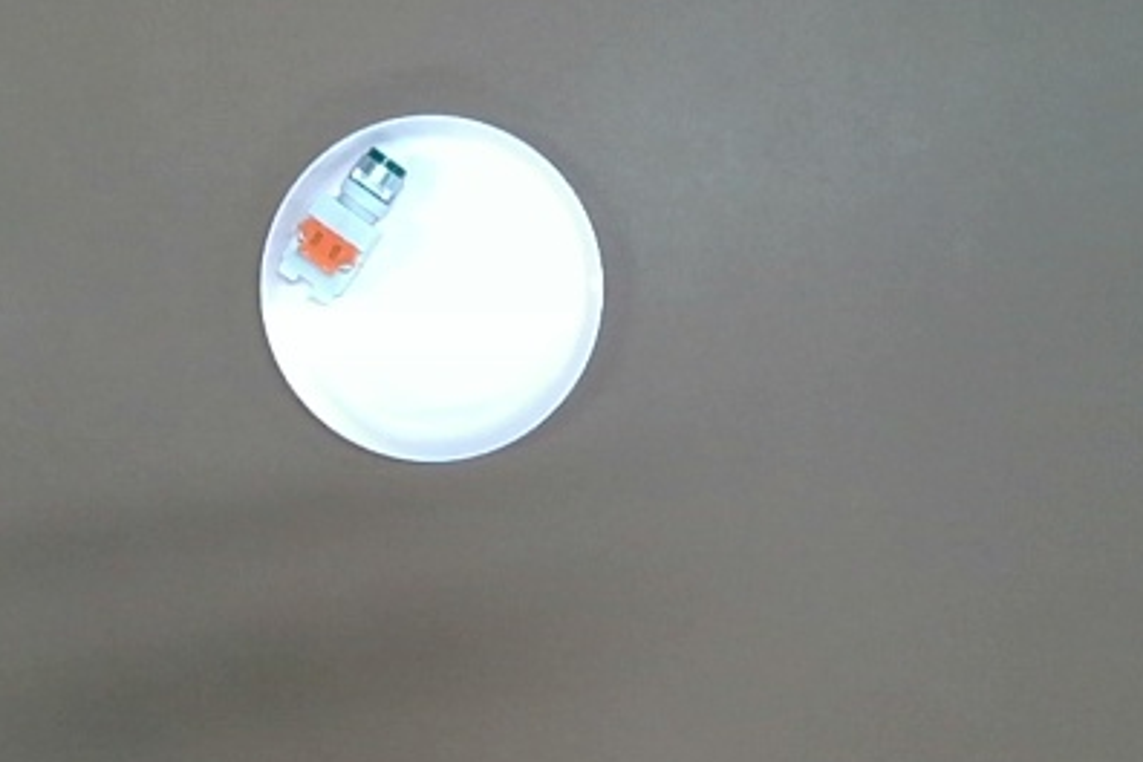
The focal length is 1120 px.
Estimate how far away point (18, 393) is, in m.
0.631
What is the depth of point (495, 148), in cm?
59.5
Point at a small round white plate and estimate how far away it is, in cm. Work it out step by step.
Position in the image: (460, 336)
Opposite edges: (431, 116), (431, 460)
Size in pixels = 460 - 116 = 344 px
Physical size ~ 18.4 cm
Distance = focal length * physical size / size in pixels = 1120 * 18.4 / 344 = 59.9 cm
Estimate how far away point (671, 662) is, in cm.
64.3
